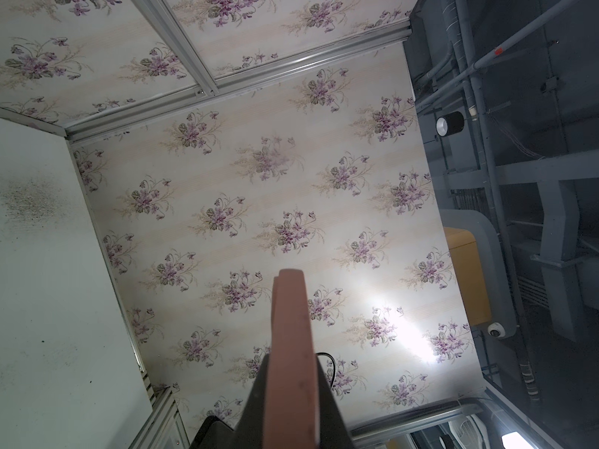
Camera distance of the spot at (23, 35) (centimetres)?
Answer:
38.9 cm
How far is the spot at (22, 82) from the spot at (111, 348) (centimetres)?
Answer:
55.5 cm
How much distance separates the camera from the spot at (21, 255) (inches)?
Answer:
17.5 in
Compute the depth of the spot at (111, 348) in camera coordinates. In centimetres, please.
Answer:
58.7 cm
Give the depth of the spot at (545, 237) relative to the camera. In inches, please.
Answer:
75.4 in
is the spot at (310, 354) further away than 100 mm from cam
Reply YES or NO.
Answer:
NO
